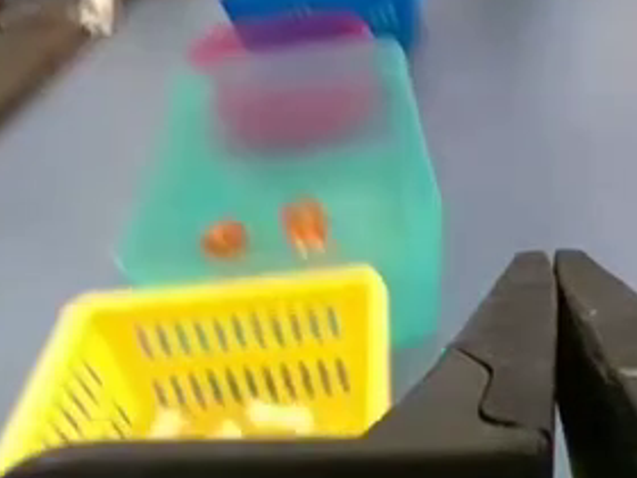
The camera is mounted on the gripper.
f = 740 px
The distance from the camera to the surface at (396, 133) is 0.448 metres.
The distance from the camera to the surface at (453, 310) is 0.332 metres.
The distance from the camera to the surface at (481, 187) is 0.400 metres.
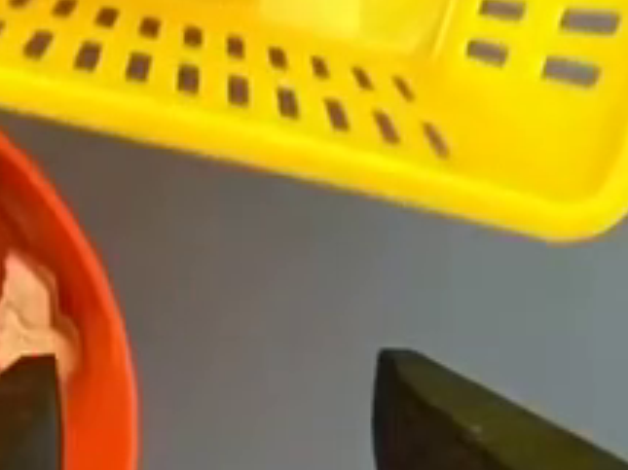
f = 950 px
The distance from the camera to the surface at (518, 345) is 0.189 metres.
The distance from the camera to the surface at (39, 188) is 0.129 metres.
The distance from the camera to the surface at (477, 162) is 0.131 metres.
